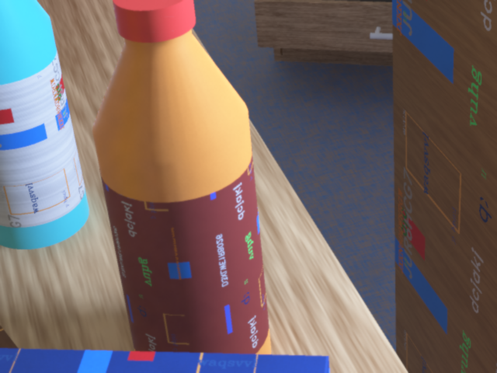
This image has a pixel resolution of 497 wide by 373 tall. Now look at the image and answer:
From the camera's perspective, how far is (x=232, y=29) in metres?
2.437

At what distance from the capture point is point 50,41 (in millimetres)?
546

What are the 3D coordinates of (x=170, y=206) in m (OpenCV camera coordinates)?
(-0.030, 0.008, 0.424)

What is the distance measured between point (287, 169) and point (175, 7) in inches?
61.16

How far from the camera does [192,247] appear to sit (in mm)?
436

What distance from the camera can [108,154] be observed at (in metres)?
0.422

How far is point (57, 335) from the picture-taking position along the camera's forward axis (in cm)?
52.9

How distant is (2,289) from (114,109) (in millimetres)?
182

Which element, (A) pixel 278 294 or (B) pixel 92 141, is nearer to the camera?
(A) pixel 278 294

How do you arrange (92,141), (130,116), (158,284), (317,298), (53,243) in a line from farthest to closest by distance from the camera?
(92,141) → (53,243) → (317,298) → (158,284) → (130,116)

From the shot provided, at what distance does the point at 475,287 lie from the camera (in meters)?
0.964

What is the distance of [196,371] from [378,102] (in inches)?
69.52

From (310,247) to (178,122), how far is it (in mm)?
179

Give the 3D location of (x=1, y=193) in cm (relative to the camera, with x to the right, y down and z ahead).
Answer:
(-13.0, 0.4, 57.0)

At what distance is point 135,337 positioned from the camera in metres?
0.483

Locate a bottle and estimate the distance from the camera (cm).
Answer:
(180, 189), 42.0 cm

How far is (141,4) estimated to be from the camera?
0.400 meters

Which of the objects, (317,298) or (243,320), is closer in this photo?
(243,320)
